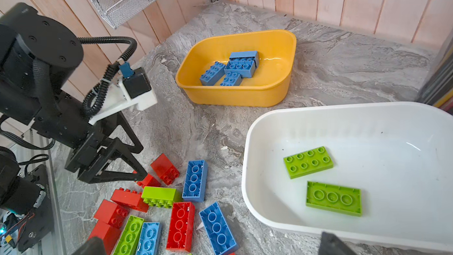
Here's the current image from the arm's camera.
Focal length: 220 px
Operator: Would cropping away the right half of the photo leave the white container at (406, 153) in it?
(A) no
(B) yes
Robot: A
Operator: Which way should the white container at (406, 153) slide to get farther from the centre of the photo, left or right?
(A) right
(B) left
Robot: A
